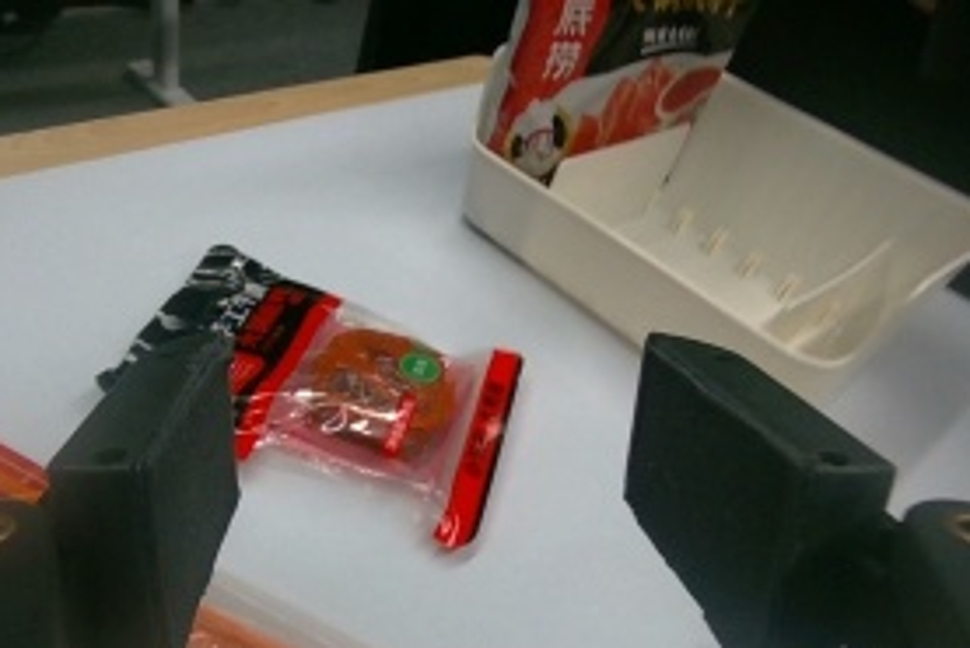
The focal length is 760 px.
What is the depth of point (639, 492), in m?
0.110
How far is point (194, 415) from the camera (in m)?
0.088
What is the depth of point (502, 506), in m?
0.300
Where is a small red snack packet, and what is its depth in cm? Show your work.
Pixel: (390, 411)
Edge pixels: (162, 311), (496, 456)
Apparent size = sqrt((496 - 162)**2 + (456 - 311)**2) = 364 px
Real size ~ 15.4 cm
Distance from the camera = focal length * real size / apparent size = 760 * 15.4 / 364 = 32.2 cm
